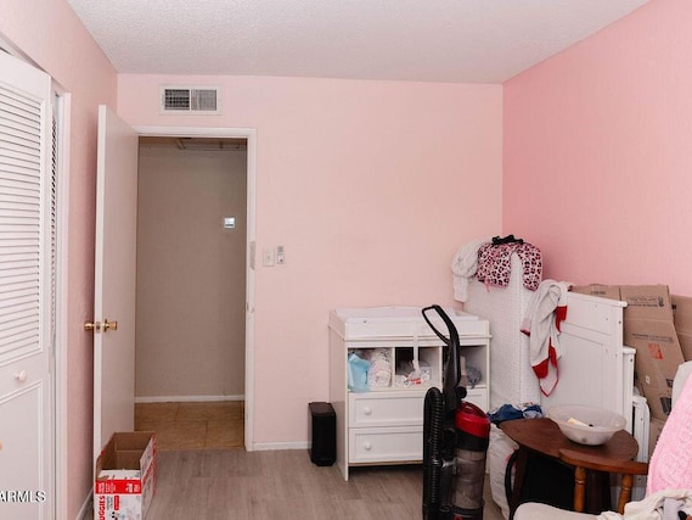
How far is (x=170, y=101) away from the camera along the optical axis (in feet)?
13.8

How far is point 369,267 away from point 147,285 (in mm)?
2204

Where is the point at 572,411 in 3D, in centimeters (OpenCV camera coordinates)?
(98, 65, 285)

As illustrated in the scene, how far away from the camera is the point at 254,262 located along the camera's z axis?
4.29m

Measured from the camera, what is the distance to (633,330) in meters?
2.87

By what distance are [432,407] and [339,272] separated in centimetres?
161

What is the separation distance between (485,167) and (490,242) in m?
0.60

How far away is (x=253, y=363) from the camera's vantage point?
4.30 m

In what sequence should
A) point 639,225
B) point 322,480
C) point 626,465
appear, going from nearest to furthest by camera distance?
point 626,465, point 639,225, point 322,480

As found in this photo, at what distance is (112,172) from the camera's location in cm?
337

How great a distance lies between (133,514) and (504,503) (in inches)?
69.7

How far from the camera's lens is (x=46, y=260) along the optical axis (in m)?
2.61

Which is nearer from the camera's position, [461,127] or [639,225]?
[639,225]

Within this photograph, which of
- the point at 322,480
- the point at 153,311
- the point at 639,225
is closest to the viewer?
the point at 639,225

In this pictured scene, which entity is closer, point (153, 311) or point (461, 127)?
point (461, 127)

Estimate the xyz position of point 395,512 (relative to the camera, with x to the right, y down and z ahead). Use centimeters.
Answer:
(25, 128, 335)

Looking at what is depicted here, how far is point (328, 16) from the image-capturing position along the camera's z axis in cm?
312

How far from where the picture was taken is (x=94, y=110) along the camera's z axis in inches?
137

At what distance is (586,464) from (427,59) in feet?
7.92

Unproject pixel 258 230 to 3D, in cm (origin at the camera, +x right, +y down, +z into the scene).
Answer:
(-57, -19, 428)

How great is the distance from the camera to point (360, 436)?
149 inches

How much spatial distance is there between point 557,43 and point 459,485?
7.58 feet

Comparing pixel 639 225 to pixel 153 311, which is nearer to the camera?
pixel 639 225
